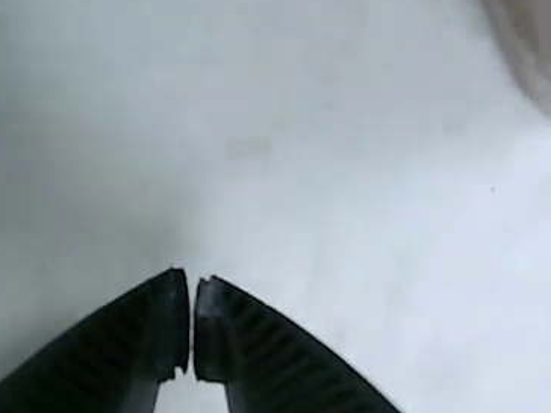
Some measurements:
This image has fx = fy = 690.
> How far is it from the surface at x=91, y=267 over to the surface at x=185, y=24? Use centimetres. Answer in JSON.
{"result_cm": 6.5}
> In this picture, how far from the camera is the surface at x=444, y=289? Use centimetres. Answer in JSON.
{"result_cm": 16.8}
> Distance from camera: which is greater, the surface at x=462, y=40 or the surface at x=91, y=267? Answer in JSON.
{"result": "surface at x=462, y=40"}
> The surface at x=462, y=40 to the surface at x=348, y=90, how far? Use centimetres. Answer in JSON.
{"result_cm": 3.3}
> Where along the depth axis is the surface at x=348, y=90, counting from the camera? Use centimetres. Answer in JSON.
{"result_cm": 17.5}
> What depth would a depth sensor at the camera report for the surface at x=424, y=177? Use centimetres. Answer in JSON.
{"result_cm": 17.3}
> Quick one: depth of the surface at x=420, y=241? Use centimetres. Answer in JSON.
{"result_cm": 17.0}
